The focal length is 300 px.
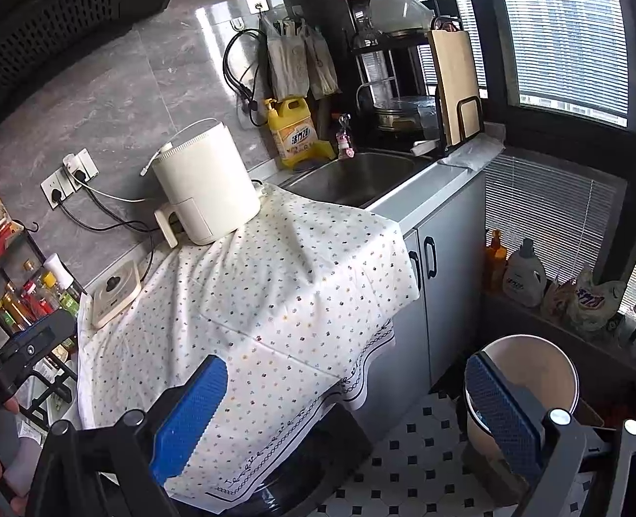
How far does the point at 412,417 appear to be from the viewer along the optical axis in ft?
3.56

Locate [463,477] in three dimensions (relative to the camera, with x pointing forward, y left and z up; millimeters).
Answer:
(810, -523, -820)

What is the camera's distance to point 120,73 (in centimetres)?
59.4

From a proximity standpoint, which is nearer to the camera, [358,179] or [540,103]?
[540,103]

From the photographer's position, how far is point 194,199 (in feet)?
2.12

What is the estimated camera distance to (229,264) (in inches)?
24.54

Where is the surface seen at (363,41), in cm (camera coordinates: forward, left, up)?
(72.9, -12.1, 65.3)

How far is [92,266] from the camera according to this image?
738mm

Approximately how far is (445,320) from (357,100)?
2.419ft

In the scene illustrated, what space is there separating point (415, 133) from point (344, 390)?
2.246ft

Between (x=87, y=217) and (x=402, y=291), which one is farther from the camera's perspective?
(x=87, y=217)

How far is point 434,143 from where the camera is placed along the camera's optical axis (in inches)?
26.94

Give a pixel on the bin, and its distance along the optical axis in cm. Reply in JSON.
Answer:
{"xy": [536, 364], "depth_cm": 51.0}

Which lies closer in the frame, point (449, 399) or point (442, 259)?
point (442, 259)

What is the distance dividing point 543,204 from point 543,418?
3.154ft

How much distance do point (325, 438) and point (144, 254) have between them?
2.482ft

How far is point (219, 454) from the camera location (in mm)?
437

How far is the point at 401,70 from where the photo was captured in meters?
0.87
